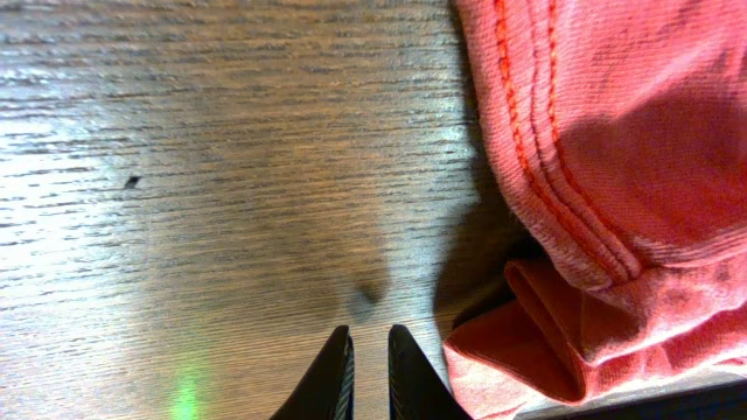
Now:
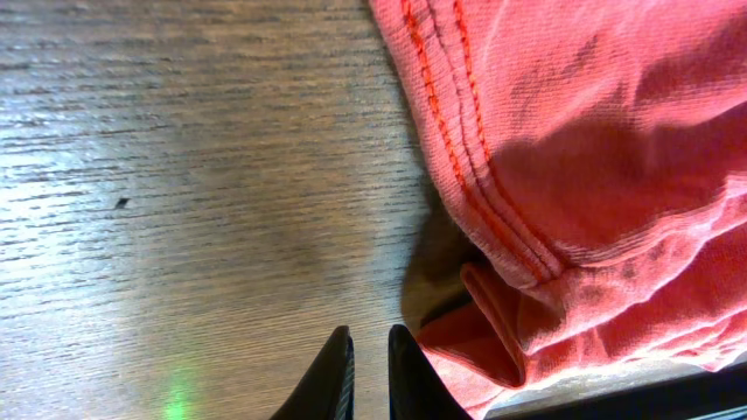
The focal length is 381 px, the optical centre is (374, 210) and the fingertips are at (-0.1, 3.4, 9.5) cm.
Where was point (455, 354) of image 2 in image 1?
[498, 360]
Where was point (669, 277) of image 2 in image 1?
out of view
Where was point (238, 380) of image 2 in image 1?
[254, 380]
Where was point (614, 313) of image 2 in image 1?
[698, 321]
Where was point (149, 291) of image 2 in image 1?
[162, 283]
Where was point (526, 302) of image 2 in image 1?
[592, 306]
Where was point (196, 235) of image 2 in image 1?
[215, 221]
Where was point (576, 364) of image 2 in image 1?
[638, 376]
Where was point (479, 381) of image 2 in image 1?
[511, 387]
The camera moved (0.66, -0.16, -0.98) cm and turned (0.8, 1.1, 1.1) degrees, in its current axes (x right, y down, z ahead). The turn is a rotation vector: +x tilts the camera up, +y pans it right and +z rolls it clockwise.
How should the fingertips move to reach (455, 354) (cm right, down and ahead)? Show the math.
Match in image 1: (498, 360)
Lens distortion: small
Corrected for the turn = (498, 360) rotated by (-0.8, -1.1, -1.1) degrees = (494, 363)
Shift in x = 494 − 455 = 39 px
Pixels from centre = 494 − 374 = 120 px
Depth = (focal length × move right − pixels from centre × move ahead) ÷ shift = (381 × 0.66 − 120 × (-0.98)) ÷ 39 = (251.46 − (-117.6)) ÷ 39 = 369.06 ÷ 39 = 9.5 cm
Right of the camera = (x − centre x) × depth ÷ focal length = (455 − 374) × 9.5 ÷ 381 = 2.0 cm
Down from the camera = (y − centre y) × depth ÷ focal length = (354 − 210) × 9.5 ÷ 381 = 3.6 cm
From the fingertips = (right, down, depth) − fingertips = (2.0, 3.6, 9.5) − (-0.1, 3.4, 9.5) = (2.1, 0.2, 0.0) cm
Between the fingers? maybe
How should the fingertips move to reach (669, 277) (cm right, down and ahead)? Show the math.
Match in image 1: out of view, so can't triangulate
Estimated depth ≈ 7.5 cm
Right of the camera = (x − centre x) × depth ÷ focal length = (669 − 374) × 7.5 ÷ 381 = 5.8 cm
Down from the camera = (y − centre y) × depth ÷ focal length = (277 − 210) × 7.5 ÷ 381 = 1.3 cm
From the fingertips = (right, down, depth) − fingertips = (5.8, 1.3, 7.5) − (-0.1, 3.4, 9.5) = (5.9, -2.1, -2.0) cm
Between the fingers? no
